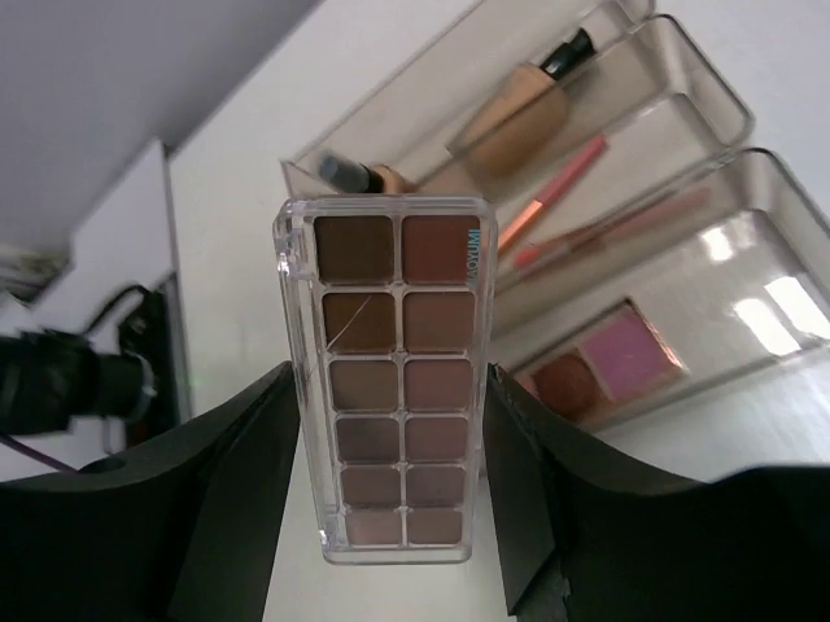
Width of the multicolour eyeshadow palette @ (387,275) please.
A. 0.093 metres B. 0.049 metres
B.
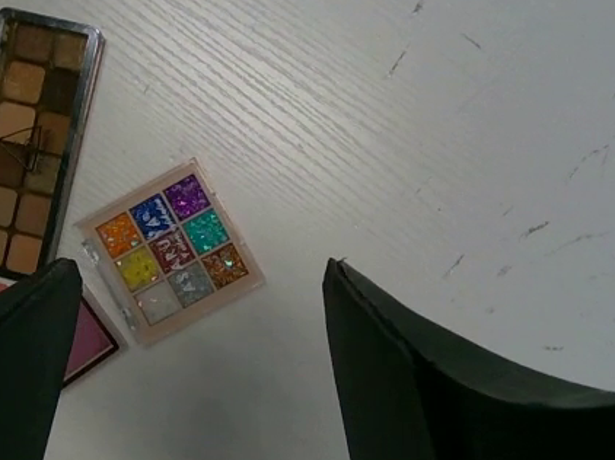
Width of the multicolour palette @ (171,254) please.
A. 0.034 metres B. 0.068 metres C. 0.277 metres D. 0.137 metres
B.
